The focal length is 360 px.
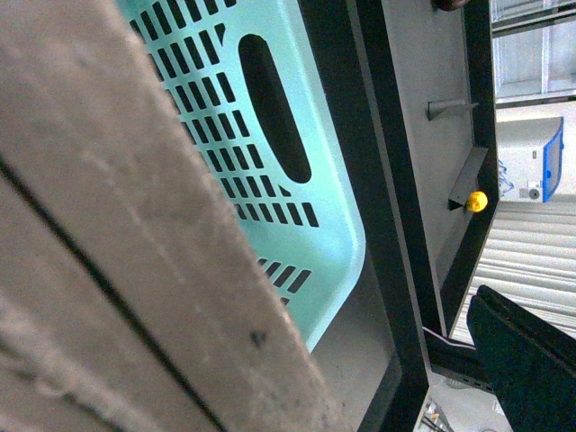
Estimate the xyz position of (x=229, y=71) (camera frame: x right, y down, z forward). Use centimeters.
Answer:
(-4.1, -10.4, 25.1)

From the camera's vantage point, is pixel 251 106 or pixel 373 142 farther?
pixel 373 142

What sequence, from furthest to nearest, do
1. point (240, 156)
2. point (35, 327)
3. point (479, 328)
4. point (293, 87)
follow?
point (240, 156)
point (293, 87)
point (479, 328)
point (35, 327)

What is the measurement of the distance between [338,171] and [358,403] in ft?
2.092

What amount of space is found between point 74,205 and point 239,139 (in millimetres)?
220

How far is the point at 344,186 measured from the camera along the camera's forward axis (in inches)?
10.73

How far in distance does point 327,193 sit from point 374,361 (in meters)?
0.623

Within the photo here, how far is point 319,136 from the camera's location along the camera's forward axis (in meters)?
0.248

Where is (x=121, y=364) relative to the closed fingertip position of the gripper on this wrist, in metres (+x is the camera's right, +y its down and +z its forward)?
(-0.042, 0.008, -0.030)

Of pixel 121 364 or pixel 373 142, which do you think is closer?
pixel 121 364

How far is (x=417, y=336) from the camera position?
2.653 ft

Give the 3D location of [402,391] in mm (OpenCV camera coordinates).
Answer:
(288, 429, 891)

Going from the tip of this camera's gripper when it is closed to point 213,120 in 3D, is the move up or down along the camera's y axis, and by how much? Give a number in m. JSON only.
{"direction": "up", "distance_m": 0.101}

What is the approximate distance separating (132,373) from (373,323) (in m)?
0.741

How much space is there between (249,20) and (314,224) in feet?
0.521

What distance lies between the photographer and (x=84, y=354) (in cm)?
6.8

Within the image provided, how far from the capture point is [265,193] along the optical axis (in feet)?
1.008

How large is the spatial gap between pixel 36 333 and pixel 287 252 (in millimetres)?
276

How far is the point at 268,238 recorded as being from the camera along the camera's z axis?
0.343m

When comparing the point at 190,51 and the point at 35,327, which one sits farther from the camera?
the point at 190,51

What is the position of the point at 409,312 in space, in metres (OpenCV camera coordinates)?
(0.266, 0.200, 0.777)

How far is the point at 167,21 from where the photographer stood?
24.8 cm

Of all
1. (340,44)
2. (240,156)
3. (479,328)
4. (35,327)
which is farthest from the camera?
(340,44)

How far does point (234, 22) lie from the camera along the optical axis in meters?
0.229

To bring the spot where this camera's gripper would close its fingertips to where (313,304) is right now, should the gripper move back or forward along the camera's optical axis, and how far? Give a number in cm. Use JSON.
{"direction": "forward", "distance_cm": 18.7}

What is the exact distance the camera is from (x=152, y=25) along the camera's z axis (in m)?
0.255

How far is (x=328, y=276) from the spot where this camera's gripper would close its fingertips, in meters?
0.207
